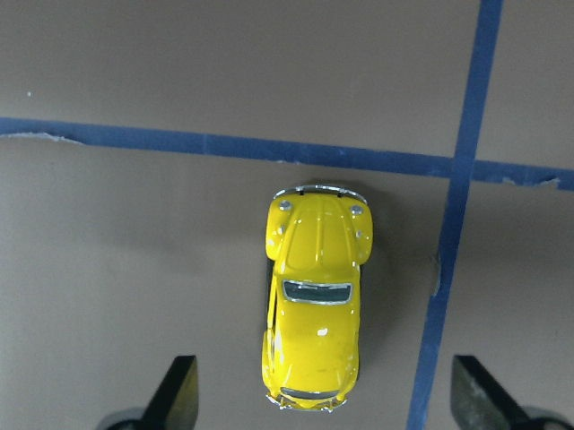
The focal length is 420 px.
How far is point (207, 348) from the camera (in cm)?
21.8
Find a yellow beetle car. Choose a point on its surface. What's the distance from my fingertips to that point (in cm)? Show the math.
Where the fingertips would meet: pixel (321, 365), depth ≈ 16.0 cm
Yellow beetle car: pixel (319, 224), depth ≈ 17.8 cm
Forward = object depth - fingertip depth = 17.8 - 16.0 = 1.8 cm
Right of the fingertips ≈ 0.1 cm
Down from the fingertips ≈ -5.4 cm
Total distance = √(forward² + right² + down²) = √(1.8² + 0.1² + (-5.4)²) = 5.7 cm
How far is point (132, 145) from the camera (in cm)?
19.5
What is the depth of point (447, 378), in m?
0.220
